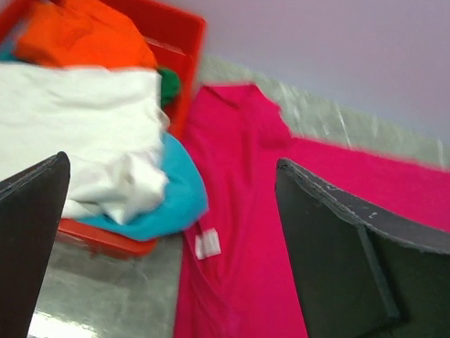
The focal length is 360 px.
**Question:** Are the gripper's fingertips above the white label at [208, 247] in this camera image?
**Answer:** Yes.

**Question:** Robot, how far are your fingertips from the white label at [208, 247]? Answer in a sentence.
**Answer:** It measures 0.324 metres.

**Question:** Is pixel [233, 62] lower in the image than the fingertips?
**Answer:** No.

